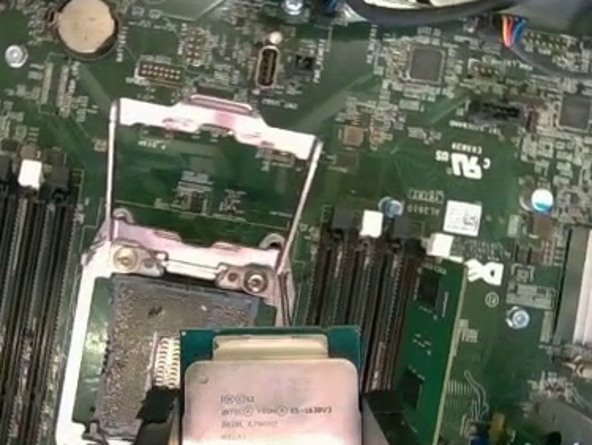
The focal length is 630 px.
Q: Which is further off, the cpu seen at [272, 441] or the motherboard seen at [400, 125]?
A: the motherboard
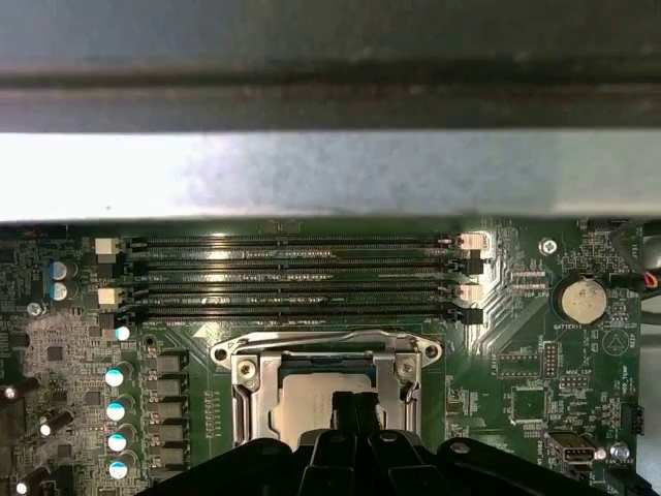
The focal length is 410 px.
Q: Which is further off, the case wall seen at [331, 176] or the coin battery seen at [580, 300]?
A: the coin battery
